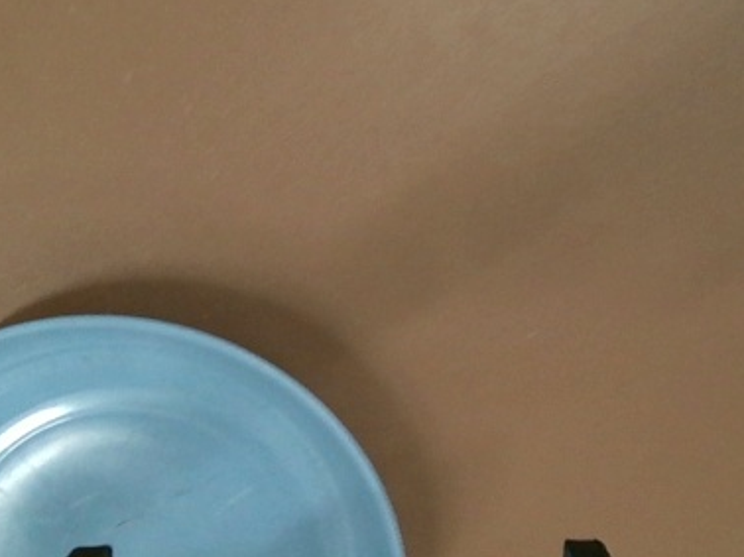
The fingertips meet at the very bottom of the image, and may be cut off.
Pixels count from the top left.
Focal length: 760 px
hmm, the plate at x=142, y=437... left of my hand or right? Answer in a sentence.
In the photo, the plate at x=142, y=437 is found to the left of the gripper.
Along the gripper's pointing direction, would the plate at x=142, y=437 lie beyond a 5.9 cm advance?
yes
